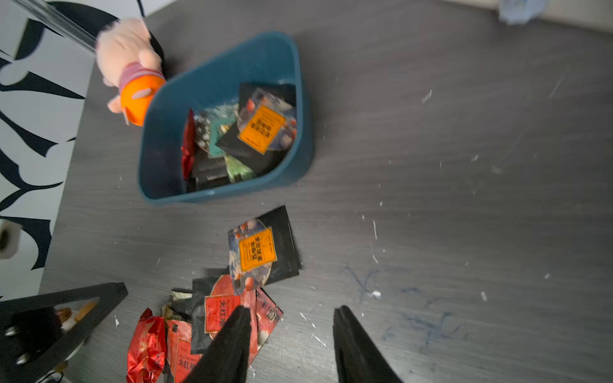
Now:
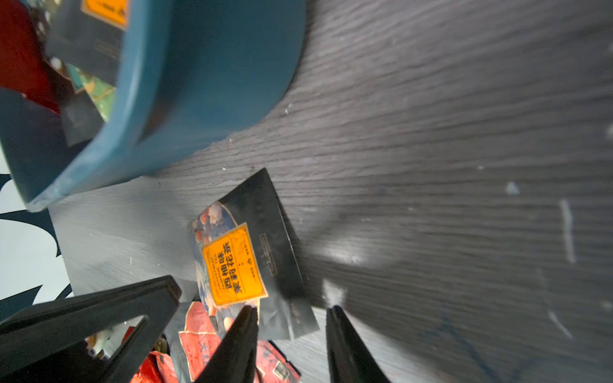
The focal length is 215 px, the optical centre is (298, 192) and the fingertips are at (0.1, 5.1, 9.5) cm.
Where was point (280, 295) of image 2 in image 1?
[286, 258]
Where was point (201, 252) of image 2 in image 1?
[238, 244]
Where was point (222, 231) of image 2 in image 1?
[256, 231]
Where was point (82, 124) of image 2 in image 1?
[205, 170]
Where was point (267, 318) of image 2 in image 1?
[275, 271]
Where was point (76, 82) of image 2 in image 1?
[211, 153]
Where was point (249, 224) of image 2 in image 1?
[273, 227]
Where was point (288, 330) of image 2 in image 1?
[284, 275]
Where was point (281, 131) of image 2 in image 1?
[295, 191]
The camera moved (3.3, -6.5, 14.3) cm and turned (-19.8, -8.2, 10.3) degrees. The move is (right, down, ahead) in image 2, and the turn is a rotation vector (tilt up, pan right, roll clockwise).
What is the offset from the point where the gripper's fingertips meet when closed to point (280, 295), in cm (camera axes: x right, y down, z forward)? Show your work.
Same point in image 1: (286, 258)
Lens distortion: small
Corrected for the turn = (286, 258) rotated by (19.8, 8.2, -10.3) degrees = (322, 180)
Parallax in y = 180 - 295 = -115 px
Pixels from centre = 180 - 192 = -12 px
Depth = (focal length × move down - pixels from centre × move ahead) / parallax = (215 × (-6.5) - (-12) × 14.3) / (-115) = (-1397.5 - (-171.6)) / (-115) = -1225.9 / (-115) = 10.7 cm
Right of the camera ≈ -0.9 cm
Down from the camera ≈ 4.8 cm
From the fingertips = (right, down, depth) - fingertips = (-0.9, 4.8, 10.7) - (0.1, 5.1, 9.5) = (-1.0, -0.3, 1.2) cm
Is that point where the fingertips would close? maybe
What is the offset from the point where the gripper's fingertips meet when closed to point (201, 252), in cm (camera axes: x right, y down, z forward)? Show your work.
Same point in image 1: (238, 244)
Lens distortion: small
Corrected for the turn = (238, 244) rotated by (19.8, 8.2, -10.3) degrees = (275, 175)
Parallax in y = 175 - 252 = -77 px
Pixels from centre = 175 - 192 = -17 px
Depth = (focal length × move down - pixels from centre × move ahead) / parallax = (215 × (-6.5) - (-17) × 14.3) / (-77) = (-1397.5 - (-243.1)) / (-77) = -1154.4 / (-77) = 15.0 cm
Right of the camera ≈ -6.8 cm
Down from the camera ≈ 3.9 cm
From the fingertips = (right, down, depth) - fingertips = (-6.8, 3.9, 15.0) - (0.1, 5.1, 9.5) = (-6.9, -1.2, 5.5) cm
Is that point where the fingertips would close? no
